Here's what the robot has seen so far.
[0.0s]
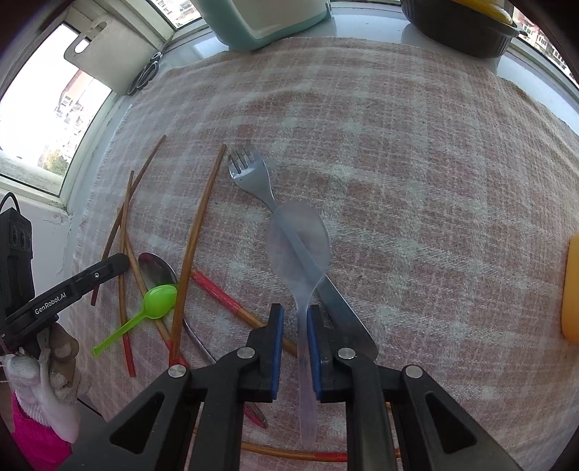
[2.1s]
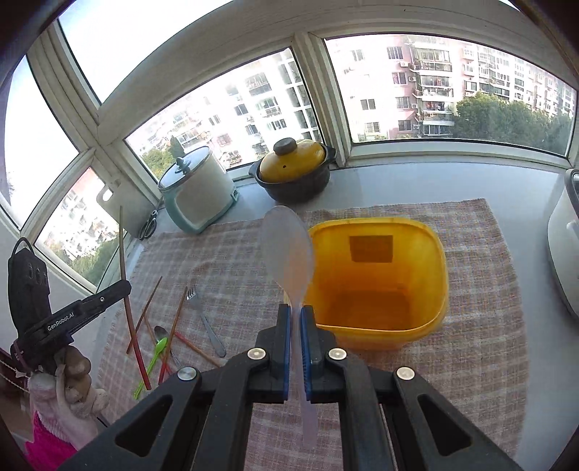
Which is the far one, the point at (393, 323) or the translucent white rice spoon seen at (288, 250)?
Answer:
The point at (393, 323)
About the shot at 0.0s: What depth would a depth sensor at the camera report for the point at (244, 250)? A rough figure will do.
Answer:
Around 146mm
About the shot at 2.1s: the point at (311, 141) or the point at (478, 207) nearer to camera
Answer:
The point at (478, 207)
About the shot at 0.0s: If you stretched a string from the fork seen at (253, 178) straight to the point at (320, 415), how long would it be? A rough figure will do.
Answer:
Around 167mm
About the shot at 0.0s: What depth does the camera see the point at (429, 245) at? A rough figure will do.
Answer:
Around 113mm
